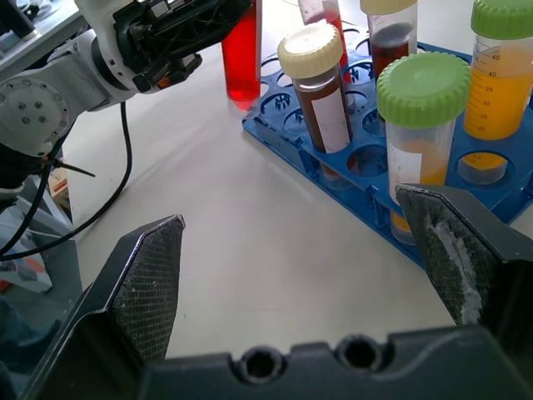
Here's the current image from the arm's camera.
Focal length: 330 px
**Question:** Hey, quick question: would the cream cap seen at 311,50 be too wide for the gripper if the fingers open to 8 cm?
**Answer:** No.

**Question:** Which direction, right or left, gets the green cap seen at 422,87 over to the cream cap seen at 311,50?
**Answer:** left

